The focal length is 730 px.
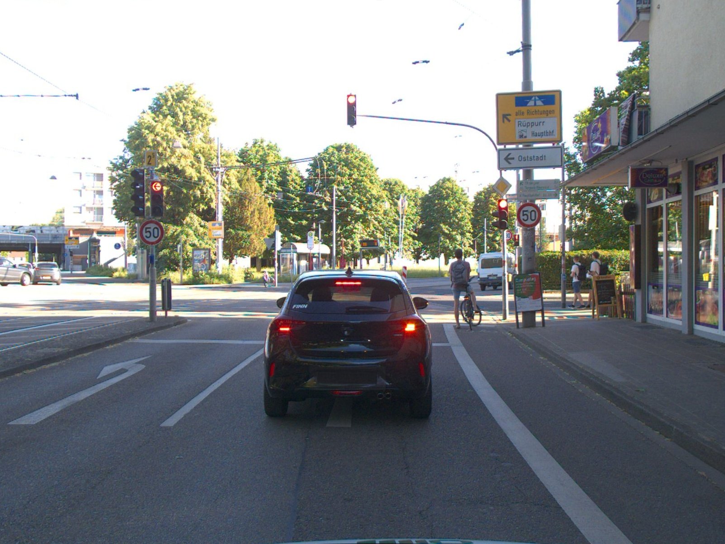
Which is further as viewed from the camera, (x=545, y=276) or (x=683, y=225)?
(x=545, y=276)

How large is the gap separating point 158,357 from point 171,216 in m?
52.0

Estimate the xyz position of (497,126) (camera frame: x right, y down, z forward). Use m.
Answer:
(3.26, -3.34, 17.55)

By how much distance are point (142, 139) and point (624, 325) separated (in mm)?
48581

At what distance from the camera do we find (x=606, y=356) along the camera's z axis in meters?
11.0

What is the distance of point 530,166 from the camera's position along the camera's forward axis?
57.1ft

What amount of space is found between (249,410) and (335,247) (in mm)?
68887

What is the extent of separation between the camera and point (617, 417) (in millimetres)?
7421

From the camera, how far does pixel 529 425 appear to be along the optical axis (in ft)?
23.1

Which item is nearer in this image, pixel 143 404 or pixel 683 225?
pixel 143 404

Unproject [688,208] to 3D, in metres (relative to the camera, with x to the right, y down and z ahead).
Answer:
(6.16, -1.14, 13.69)

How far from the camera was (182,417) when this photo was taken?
7.30 m

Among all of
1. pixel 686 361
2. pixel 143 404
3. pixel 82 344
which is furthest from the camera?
pixel 82 344

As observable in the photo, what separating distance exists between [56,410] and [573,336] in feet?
31.6

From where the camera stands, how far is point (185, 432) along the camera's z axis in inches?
262

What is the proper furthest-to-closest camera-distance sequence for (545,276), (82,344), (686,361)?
(545,276), (82,344), (686,361)

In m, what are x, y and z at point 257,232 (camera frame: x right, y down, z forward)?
(-9.05, -3.26, 63.46)

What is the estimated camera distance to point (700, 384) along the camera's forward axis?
827 cm

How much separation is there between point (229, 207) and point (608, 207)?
114ft

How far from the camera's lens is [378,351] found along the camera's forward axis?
6.93 m

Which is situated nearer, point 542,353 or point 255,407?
point 255,407

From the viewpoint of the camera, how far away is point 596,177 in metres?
16.9

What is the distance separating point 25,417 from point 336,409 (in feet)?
10.0
